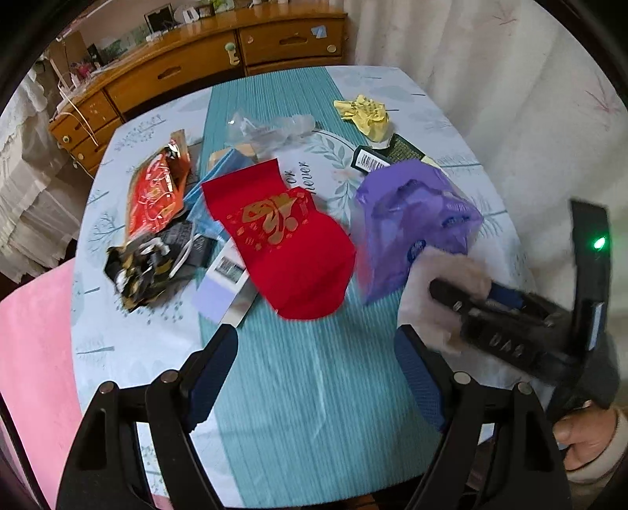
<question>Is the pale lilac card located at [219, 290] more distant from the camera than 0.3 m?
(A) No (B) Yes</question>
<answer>A</answer>
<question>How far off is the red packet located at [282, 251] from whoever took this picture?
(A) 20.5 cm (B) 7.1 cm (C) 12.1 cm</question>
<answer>A</answer>
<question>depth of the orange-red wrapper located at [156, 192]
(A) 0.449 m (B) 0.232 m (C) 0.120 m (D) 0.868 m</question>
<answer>B</answer>
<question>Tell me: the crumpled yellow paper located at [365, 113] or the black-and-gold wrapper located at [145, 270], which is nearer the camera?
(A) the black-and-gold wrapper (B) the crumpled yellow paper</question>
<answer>A</answer>
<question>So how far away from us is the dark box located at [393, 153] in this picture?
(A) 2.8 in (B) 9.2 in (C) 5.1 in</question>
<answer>B</answer>
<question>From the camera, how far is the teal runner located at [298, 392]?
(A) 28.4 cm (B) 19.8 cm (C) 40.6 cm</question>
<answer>B</answer>
